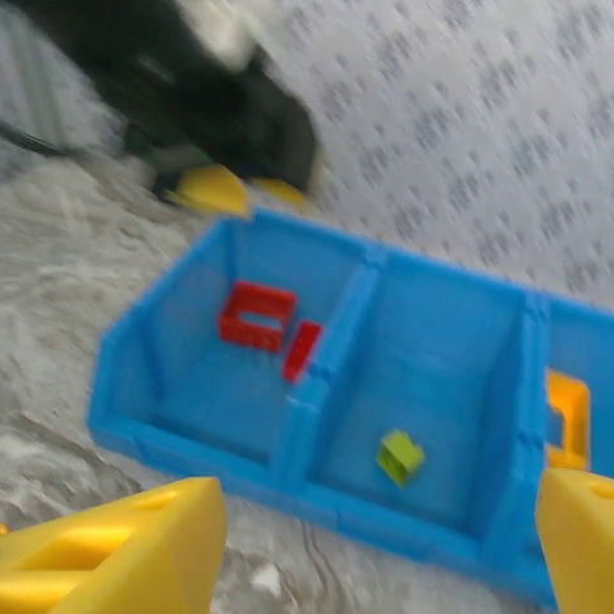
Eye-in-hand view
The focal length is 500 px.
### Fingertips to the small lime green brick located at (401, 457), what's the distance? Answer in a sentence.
The separation between the fingertips and the small lime green brick located at (401, 457) measures 12.5 in.

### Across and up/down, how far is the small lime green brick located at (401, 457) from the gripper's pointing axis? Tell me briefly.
You'd move 0.8 in right and 8.2 in down.

